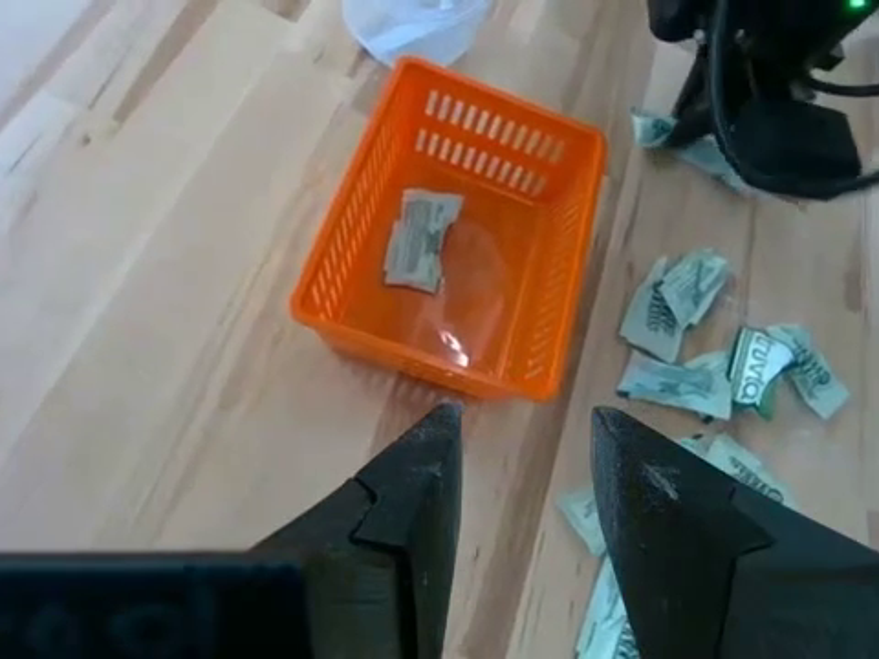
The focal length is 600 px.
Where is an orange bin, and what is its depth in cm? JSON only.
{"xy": [462, 140], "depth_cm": 31.9}
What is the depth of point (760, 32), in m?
0.281
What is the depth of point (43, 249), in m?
0.267
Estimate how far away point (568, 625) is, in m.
0.263
